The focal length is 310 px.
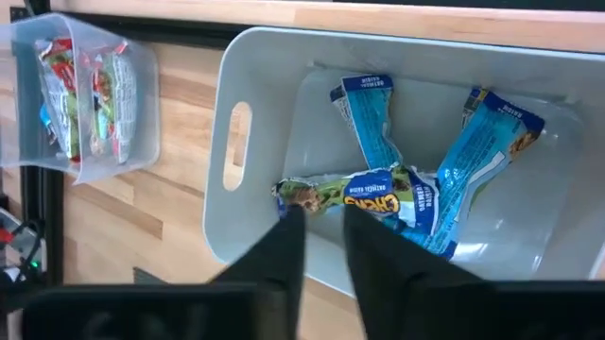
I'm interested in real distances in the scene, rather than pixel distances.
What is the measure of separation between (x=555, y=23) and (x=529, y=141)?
0.063 meters

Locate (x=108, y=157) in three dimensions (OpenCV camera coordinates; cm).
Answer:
(-19.4, -1.0, 30.7)

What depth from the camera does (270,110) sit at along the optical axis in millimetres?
214

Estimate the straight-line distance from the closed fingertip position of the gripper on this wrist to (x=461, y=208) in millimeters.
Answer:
92

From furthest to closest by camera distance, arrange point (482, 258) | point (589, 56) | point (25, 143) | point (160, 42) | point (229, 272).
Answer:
point (25, 143) > point (160, 42) > point (482, 258) > point (589, 56) > point (229, 272)

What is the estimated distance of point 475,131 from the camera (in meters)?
0.163

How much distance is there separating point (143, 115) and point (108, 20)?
0.106m

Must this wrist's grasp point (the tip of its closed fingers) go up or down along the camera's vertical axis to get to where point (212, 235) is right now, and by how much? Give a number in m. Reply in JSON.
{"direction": "down", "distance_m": 0.025}

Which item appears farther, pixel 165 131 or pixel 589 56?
pixel 165 131

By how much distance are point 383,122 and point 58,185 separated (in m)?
0.461

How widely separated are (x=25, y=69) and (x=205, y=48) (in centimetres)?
24.3

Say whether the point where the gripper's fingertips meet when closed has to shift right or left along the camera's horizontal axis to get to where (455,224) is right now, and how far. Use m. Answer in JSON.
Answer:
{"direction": "right", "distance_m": 0.072}

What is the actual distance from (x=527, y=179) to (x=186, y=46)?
292 millimetres

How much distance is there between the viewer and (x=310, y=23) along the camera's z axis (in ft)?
0.741

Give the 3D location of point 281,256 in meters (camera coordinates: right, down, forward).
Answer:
(-0.004, 0.020, 0.068)

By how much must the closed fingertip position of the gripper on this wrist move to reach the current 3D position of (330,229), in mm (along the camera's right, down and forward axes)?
(13, 29, 129)

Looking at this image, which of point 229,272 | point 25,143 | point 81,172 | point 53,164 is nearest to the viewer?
point 229,272

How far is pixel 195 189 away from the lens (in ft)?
1.011

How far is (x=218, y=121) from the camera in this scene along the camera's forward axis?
180 millimetres

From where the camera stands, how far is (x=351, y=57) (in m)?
0.177

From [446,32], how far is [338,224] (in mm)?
147

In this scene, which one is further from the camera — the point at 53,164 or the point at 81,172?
the point at 53,164

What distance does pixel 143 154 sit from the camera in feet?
1.057

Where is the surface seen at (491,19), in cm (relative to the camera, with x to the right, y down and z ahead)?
(11.0, -8.5, 17.4)

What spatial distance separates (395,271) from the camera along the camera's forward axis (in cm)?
6.5

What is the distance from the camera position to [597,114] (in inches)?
5.65

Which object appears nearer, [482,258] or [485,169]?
[485,169]
